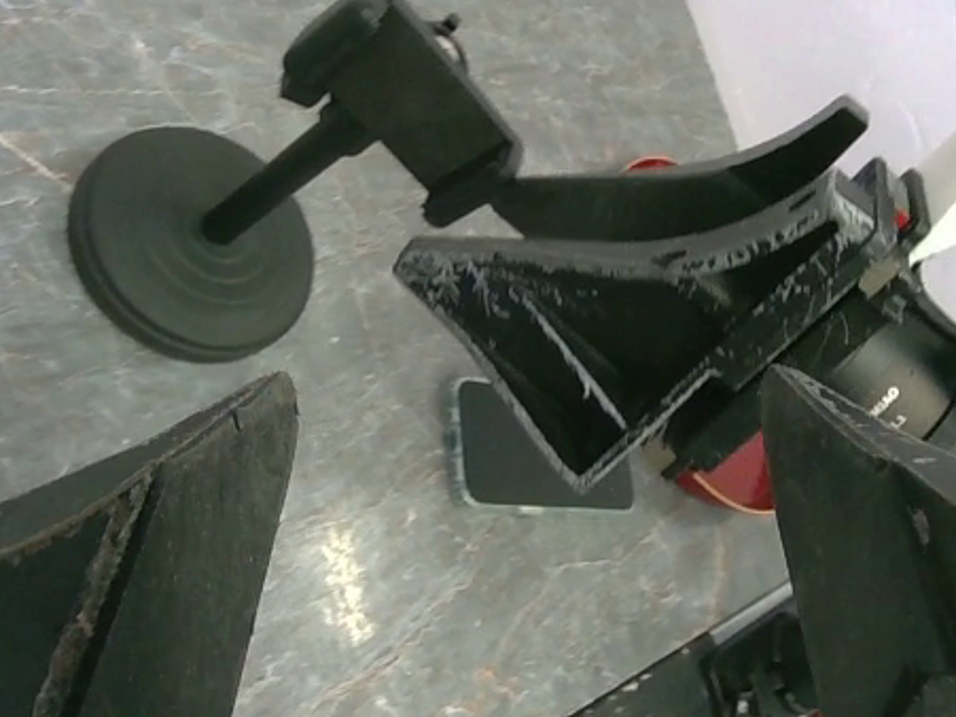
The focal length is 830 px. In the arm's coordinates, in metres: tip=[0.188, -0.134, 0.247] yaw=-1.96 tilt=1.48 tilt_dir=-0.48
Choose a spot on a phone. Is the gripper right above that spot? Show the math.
Phone: pixel (501, 457)
Spot straight below the gripper: (53, 592)
Gap right in the picture: about 0.206 m
Gap up in the picture: about 0.103 m
Picture right, in the arm's axes = (cos(yaw), sin(yaw)) = (cos(-1.96), sin(-1.96)) = (-0.379, -0.925)
Picture up, in the arm's axes = (-sin(yaw), cos(yaw)) = (0.925, -0.379)
Move = gap right * picture right + gap up * picture up = 0.206 * (-0.379, -0.925) + 0.103 * (0.925, -0.379) = (0.017, -0.230) m
New position = tip + move = (0.188, -0.134) + (0.017, -0.230) = (0.205, -0.364) m
Length of the move = sqrt(0.017^2 + (-0.230)^2) = 0.231 m
Lined up (within 0.02 m)? 0.231 >= 0.02, so no
